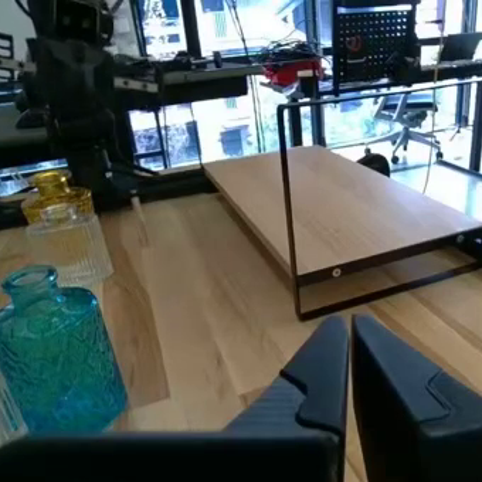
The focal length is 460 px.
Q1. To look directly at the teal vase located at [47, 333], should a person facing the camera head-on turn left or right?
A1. right

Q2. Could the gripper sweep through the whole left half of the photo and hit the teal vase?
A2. yes

